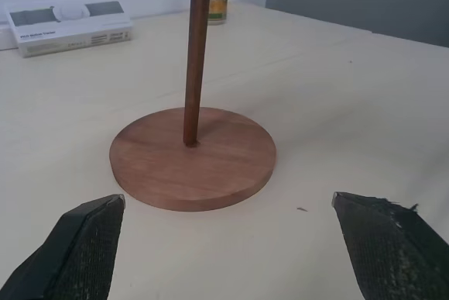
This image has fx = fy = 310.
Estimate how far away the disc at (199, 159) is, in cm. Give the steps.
True span: about 12.8 cm
Opposite edges: (110, 159), (275, 159)
Span in the image = 275 - 110 = 165 px
Distance = focal length * true span / span in the image = 310 * 12.8 / 165 = 24.0 cm
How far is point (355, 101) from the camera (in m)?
0.342
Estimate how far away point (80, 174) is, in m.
0.236
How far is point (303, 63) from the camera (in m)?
0.444
